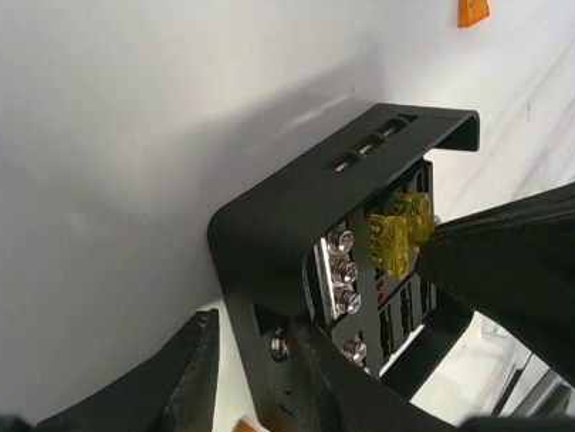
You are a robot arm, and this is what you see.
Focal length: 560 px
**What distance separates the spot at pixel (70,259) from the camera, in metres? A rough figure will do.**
0.11 m

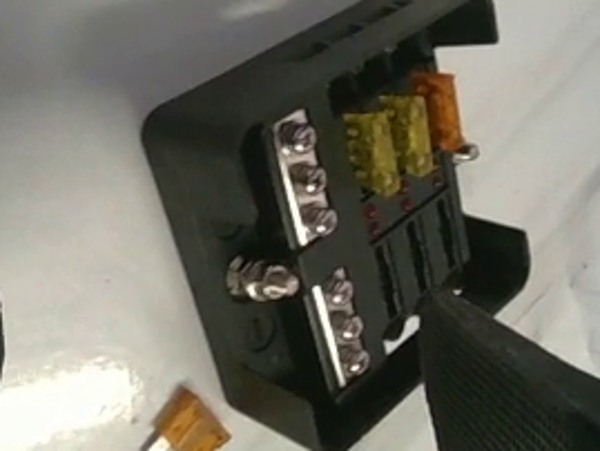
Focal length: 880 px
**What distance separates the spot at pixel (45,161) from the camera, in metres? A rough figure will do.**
0.17 m

